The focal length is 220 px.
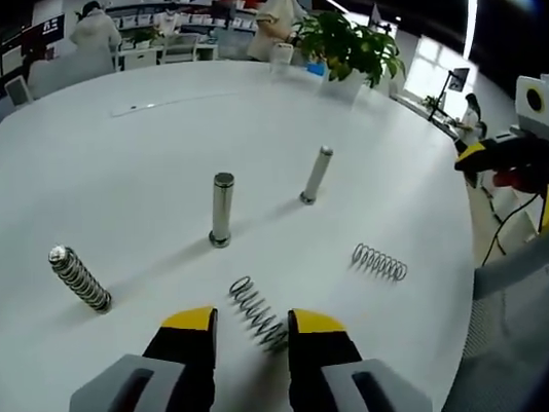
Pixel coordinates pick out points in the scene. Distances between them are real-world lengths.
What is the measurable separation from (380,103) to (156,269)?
123.8cm

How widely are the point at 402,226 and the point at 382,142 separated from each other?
0.28 meters

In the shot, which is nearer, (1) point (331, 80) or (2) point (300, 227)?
(2) point (300, 227)

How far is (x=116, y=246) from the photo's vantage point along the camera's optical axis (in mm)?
131

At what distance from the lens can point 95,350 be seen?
0.243 feet

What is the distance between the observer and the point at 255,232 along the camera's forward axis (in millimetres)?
174

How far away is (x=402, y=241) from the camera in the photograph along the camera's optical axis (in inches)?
8.12

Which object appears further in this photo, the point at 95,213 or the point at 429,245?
the point at 429,245

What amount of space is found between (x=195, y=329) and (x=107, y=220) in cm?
13.4

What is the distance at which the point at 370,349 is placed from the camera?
117 millimetres

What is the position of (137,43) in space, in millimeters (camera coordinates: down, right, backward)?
(-2516, -2004, -2102)

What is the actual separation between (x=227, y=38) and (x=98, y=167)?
8.199ft

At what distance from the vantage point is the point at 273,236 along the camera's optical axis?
175 millimetres

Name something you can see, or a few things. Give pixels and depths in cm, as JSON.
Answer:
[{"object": "bare upright steel pin", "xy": [221, 209], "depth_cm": 13.1}, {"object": "white table", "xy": [140, 140], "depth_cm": 24.0}, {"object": "loose silver coil spring", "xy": [247, 300], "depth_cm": 13.0}]

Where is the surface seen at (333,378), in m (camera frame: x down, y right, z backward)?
(0.057, 0.021, -0.053)

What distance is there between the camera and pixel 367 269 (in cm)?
16.9

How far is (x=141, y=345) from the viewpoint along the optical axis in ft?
0.29

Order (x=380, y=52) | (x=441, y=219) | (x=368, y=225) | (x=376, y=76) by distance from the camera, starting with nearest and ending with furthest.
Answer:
(x=368, y=225)
(x=441, y=219)
(x=380, y=52)
(x=376, y=76)
